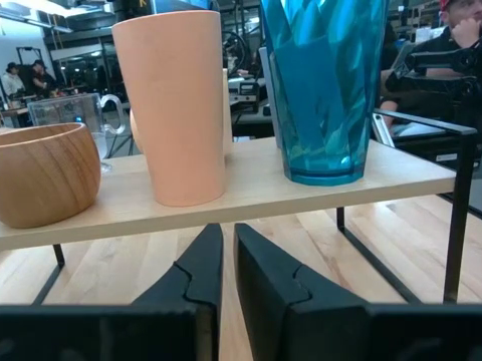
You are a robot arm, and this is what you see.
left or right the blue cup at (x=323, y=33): right
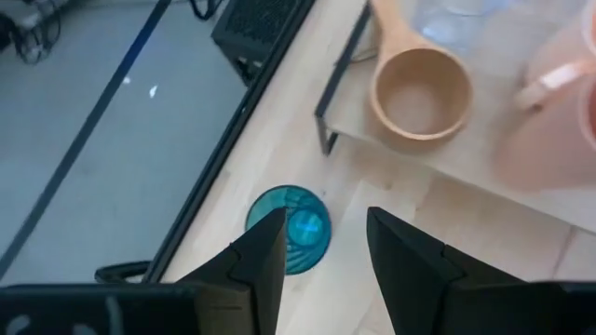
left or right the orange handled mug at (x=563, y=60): right
